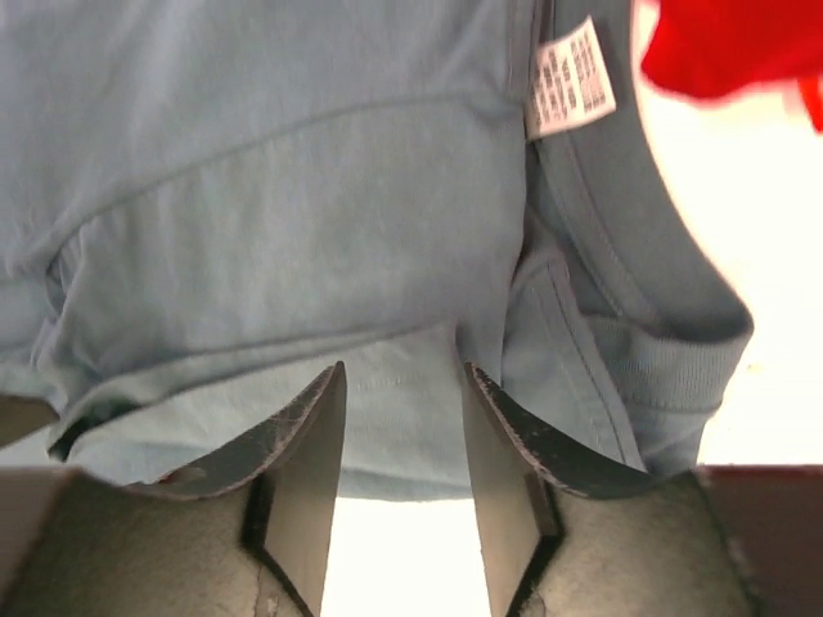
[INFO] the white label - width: 2 centimetres
